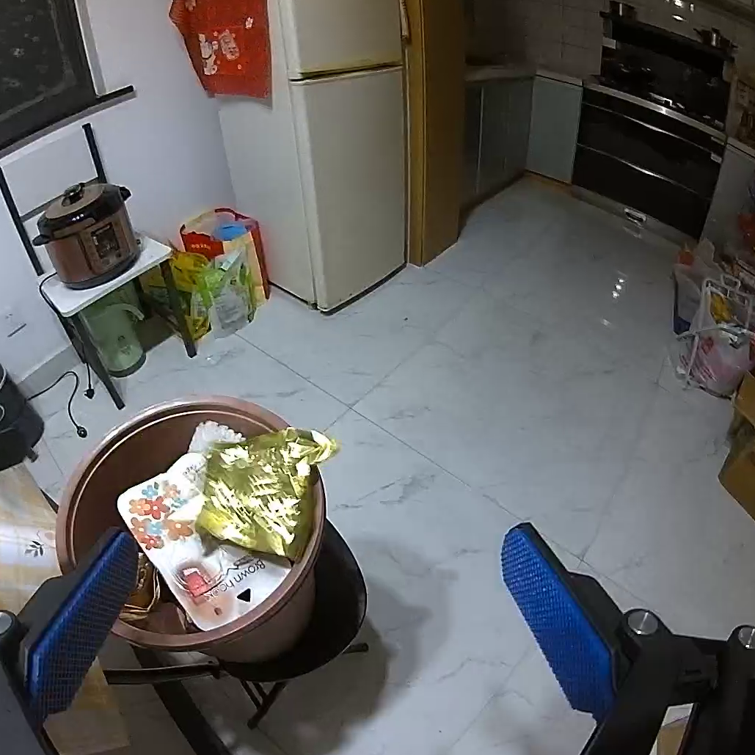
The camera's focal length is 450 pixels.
the gold foil wrapper at 259,502 physical width (centimeters): 9.5
measured depth of the fridge at 316,154 (centimeters): 119.4
the pressure cooker at 84,230 distance from lens (centimeters): 103.4
depth of the gold foil wrapper at 259,502 (centimeters): 35.2
